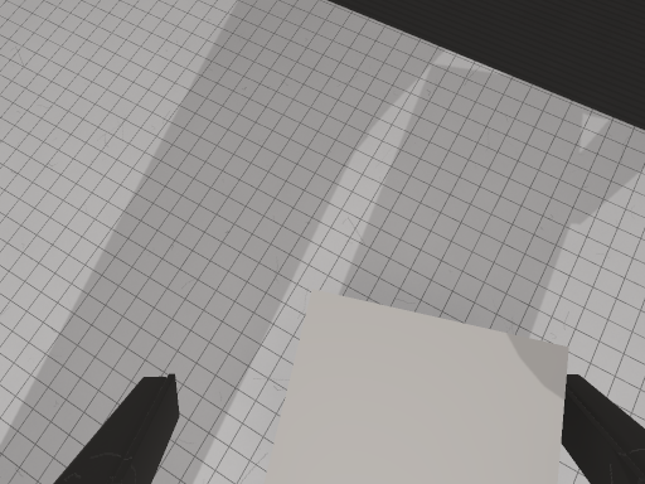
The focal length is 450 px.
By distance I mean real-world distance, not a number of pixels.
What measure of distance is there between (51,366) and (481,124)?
0.206 metres

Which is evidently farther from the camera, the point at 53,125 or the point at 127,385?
the point at 53,125

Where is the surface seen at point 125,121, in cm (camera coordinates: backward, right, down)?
(-21.0, -9.2, -5.6)

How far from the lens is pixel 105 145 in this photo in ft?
0.680

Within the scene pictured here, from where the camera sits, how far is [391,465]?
98 mm

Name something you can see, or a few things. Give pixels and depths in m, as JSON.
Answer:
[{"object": "block", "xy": [416, 401], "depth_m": 0.102}]

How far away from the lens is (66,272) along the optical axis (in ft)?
0.624

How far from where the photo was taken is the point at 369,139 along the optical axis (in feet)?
0.656

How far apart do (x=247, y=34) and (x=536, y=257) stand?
16.8 centimetres

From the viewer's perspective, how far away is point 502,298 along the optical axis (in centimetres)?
17.6

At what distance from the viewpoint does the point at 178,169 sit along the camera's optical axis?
20.1cm

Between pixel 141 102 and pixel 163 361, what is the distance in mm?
121

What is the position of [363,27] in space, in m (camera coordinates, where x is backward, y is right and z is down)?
(-0.218, 0.020, -0.104)

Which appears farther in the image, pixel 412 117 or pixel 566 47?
pixel 566 47

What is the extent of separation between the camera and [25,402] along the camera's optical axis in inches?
6.90

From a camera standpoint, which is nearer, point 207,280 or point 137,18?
point 207,280

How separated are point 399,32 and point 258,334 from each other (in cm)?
15.5

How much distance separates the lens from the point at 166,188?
0.652 ft
